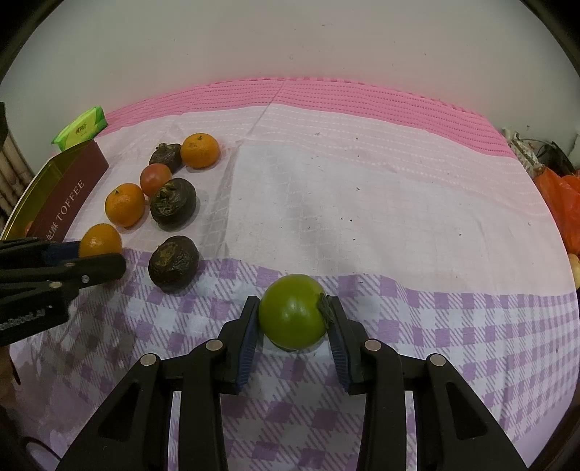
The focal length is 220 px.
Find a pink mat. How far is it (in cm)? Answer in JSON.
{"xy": [326, 94], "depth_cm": 29.9}
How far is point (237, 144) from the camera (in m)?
0.21
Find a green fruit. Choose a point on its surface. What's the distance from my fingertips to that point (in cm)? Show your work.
Where the fingertips would meet: at (291, 307), depth ≈ 12.9 cm
Green fruit: at (291, 312), depth ≈ 9.3 cm
Ahead = object depth − fingertip depth = 9.3 − 12.9 = -3.6 cm
Right of the fingertips ≈ 0.0 cm
Down from the fingertips ≈ -0.8 cm
Straight-line distance = √(ahead² + right² + down²) = √((-3.6)² + 0.0² + (-0.8)²) = 3.7 cm
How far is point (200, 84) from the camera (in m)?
0.36
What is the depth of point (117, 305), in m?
0.12
